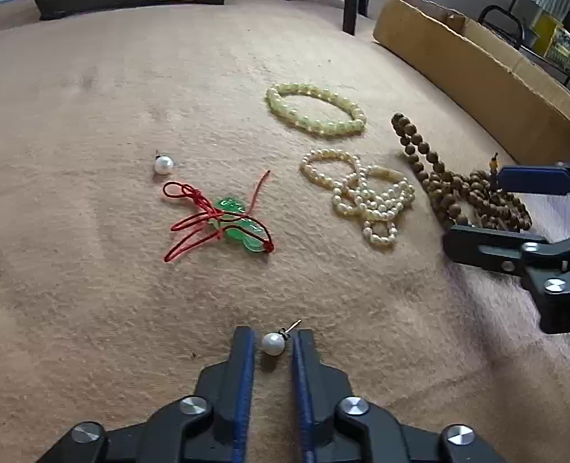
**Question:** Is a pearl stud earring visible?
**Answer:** yes

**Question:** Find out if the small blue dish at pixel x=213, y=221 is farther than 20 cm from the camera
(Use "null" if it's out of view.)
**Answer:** null

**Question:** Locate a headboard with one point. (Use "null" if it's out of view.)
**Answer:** null

